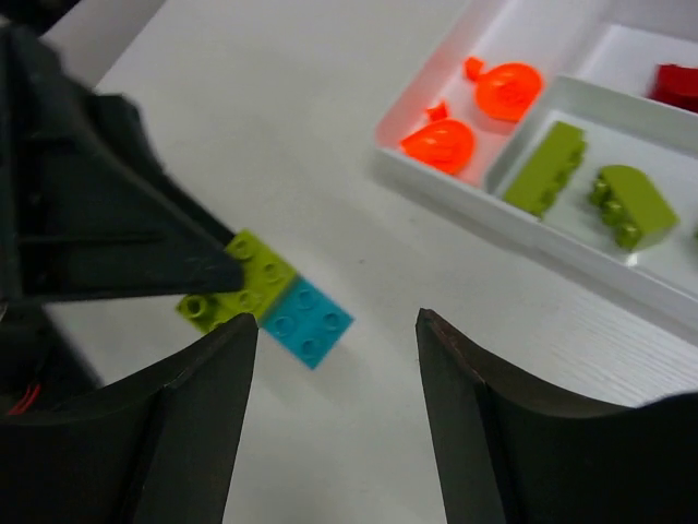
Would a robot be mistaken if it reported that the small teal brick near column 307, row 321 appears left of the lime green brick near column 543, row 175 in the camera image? no
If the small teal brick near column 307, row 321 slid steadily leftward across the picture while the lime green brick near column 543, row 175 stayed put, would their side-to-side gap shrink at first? no
